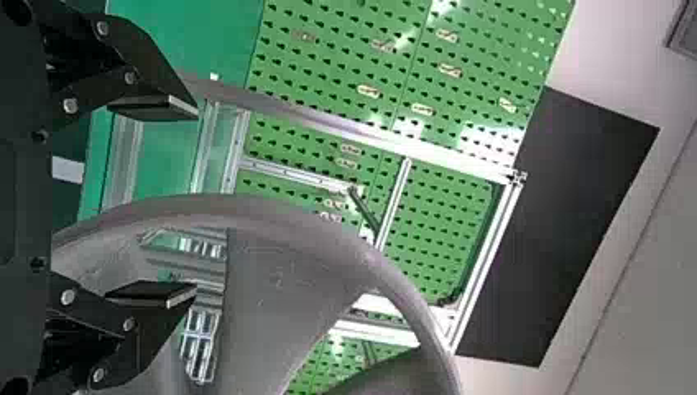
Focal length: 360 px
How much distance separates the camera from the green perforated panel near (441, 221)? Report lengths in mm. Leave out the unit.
1343
